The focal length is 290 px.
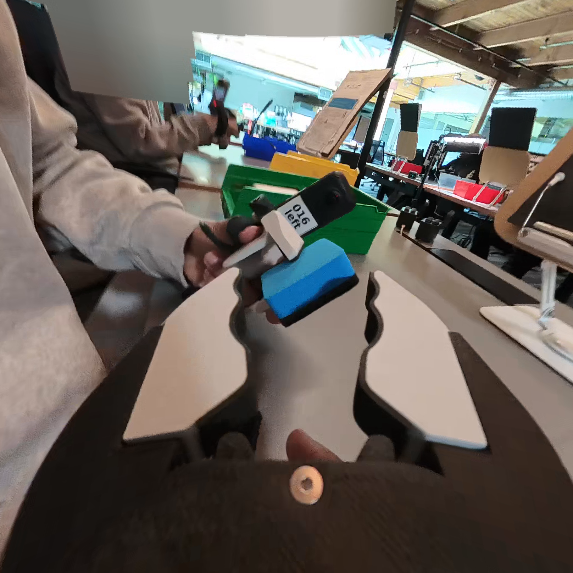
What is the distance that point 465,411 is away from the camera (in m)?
0.065

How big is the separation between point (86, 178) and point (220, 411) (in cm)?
36.9

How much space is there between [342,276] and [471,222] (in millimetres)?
2229

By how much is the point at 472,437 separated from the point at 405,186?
2.883 metres

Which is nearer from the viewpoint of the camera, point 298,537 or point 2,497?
point 298,537

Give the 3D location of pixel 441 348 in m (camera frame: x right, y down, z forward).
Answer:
(0.047, 0.018, 0.082)

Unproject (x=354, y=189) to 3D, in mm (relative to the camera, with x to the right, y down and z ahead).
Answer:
(159, -222, 643)

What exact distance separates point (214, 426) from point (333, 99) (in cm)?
162.5

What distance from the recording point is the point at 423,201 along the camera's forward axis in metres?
2.366

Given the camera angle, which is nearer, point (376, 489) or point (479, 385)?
point (376, 489)

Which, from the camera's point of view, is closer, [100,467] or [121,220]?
[100,467]

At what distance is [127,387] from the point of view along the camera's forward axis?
0.075 m

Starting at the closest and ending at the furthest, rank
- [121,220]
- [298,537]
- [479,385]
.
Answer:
1. [298,537]
2. [479,385]
3. [121,220]

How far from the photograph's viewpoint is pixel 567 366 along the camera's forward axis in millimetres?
346

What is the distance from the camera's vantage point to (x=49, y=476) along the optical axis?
2.28 inches

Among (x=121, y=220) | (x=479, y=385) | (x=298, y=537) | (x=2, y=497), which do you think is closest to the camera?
(x=298, y=537)

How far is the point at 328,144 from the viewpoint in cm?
125.2

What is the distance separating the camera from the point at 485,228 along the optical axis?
5.971 feet

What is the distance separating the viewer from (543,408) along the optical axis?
0.279m

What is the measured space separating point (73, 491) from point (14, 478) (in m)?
0.211

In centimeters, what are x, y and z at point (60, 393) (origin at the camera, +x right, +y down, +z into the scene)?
(-16.8, 8.0, 23.0)

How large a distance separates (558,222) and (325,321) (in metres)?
0.329

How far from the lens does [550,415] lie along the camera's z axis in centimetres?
27.1
